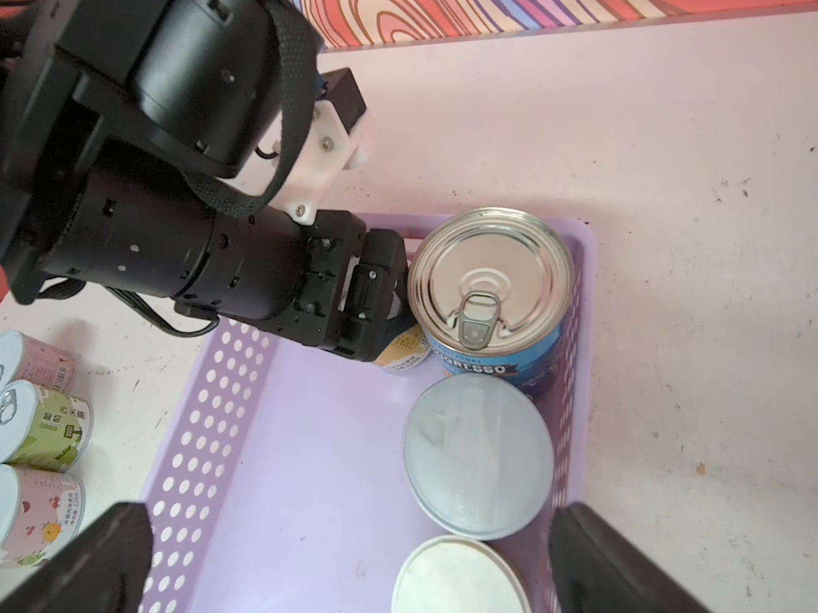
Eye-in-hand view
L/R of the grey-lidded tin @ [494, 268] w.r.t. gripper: Right.
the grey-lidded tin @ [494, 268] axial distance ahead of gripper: 15.0 centimetres.
